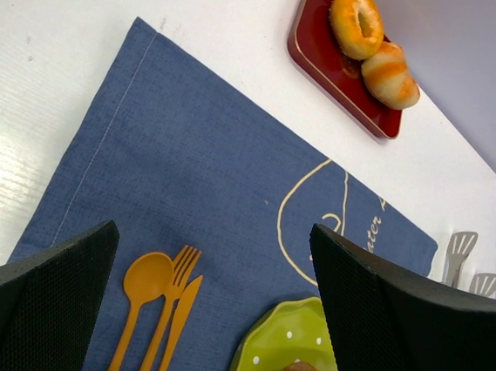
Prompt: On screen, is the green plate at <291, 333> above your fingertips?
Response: no

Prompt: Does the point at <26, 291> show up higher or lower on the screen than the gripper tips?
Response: lower

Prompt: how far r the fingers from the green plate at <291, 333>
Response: 26.3 centimetres

